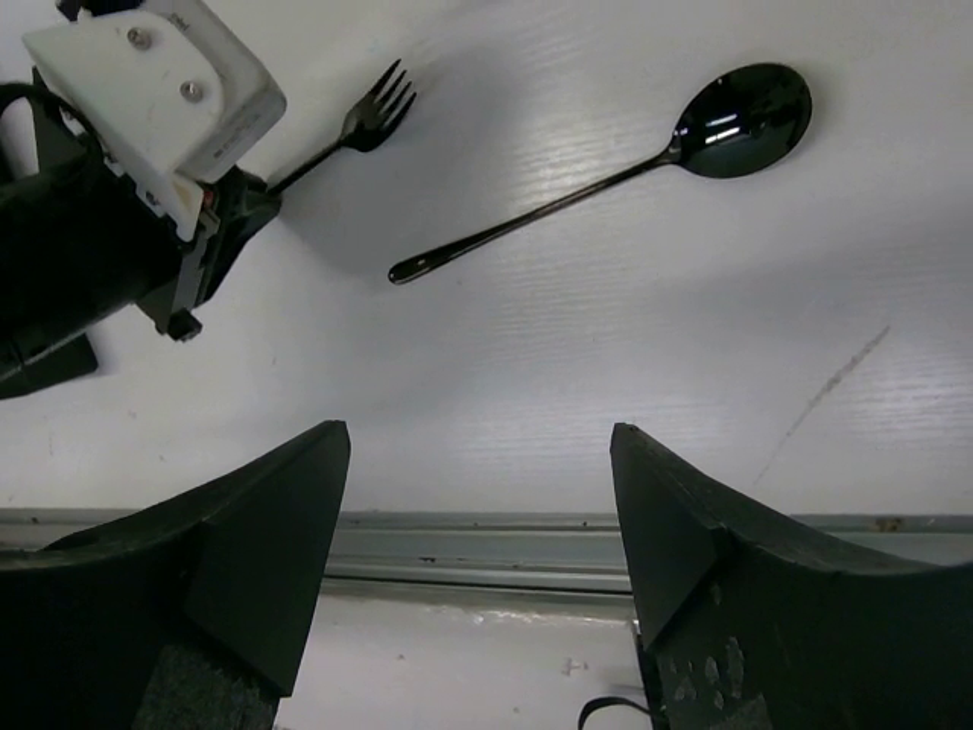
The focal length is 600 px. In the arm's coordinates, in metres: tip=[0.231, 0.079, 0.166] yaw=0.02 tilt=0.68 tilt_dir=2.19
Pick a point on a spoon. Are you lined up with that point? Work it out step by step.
Spoon: pixel (748, 117)
Where the gripper would land if it went straight down: (623, 308)
Offset right in the picture ≈ 0.046 m
Offset up in the picture ≈ 0.081 m
Picture right, in the arm's axes = (cos(yaw), sin(yaw)) = (cos(0.02), sin(0.02)) = (1.000, 0.020)
Picture up, in the arm's axes = (-sin(yaw), cos(yaw)) = (-0.020, 1.000)
Move = offset right × picture right + offset up × picture up = 0.046 × (1.000, 0.020) + 0.081 × (-0.020, 1.000) = (0.044, 0.082) m
New position = tip + move = (0.231, 0.079) + (0.044, 0.082) = (0.275, 0.161) m
Length of the move = √(0.044² + 0.082²) = 0.093 m
Lined up (within 0.02 m)? 0.093 ≥ 0.02, so no
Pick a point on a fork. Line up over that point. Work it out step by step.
Fork: pixel (376, 114)
Where the gripper would land if it went straight down: (623, 308)
Offset right in the picture ≈ -0.127 m
Offset up in the picture ≈ 0.088 m
Picture right, in the arm's axes = (cos(yaw), sin(yaw)) = (cos(0.02), sin(0.02)) = (1.000, 0.020)
Picture up, in the arm's axes = (-sin(yaw), cos(yaw)) = (-0.020, 1.000)
Move = offset right × picture right + offset up × picture up = -0.127 × (1.000, 0.020) + 0.088 × (-0.020, 1.000) = (-0.129, 0.085) m
New position = tip + move = (0.231, 0.079) + (-0.129, 0.085) = (0.102, 0.164) m
Length of the move = √((-0.129)² + 0.085²) = 0.154 m
Lined up before the move (within 0.02 m)? 0.154 ≥ 0.02, so no
